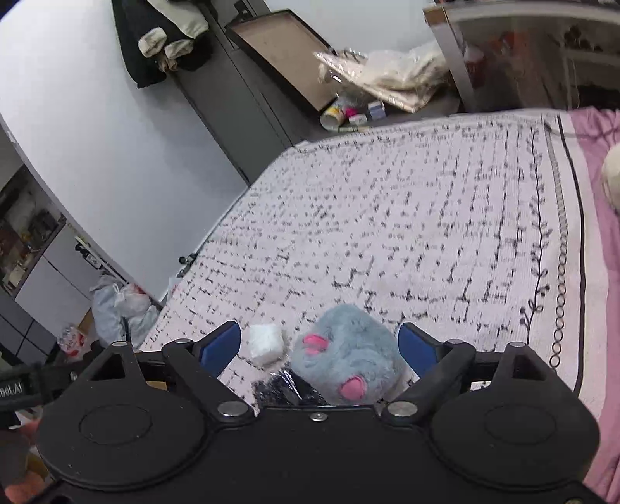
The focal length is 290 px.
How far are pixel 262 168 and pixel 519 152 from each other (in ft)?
4.81

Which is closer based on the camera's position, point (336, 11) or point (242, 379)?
point (242, 379)

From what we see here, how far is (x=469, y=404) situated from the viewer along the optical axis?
0.172 feet

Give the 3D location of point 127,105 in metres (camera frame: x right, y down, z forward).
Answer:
(-0.966, -0.757, 1.078)

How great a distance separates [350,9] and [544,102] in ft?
2.28

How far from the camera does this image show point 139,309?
124.7cm

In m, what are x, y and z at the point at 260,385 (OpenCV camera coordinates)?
(-0.058, 0.129, 0.263)

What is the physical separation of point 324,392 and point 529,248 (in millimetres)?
231

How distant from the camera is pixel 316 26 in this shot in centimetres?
82.5

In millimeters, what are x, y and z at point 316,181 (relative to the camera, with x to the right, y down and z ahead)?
(-5, -142, 544)

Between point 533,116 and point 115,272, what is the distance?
1845 millimetres

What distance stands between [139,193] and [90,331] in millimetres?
1405

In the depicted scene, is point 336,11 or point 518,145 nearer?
point 518,145

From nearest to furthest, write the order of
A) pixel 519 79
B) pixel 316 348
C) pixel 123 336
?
pixel 316 348 → pixel 519 79 → pixel 123 336

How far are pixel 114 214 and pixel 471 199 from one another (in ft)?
4.67

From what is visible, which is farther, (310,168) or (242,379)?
(310,168)

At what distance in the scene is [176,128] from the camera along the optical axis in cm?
133.5

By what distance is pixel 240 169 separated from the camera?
5.560ft

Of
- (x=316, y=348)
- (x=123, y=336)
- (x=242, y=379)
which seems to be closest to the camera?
(x=316, y=348)

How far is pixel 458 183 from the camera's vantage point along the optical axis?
34.8cm

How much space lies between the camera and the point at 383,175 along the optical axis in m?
0.45

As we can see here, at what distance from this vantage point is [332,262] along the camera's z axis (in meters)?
0.36

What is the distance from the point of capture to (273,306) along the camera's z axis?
36.5cm
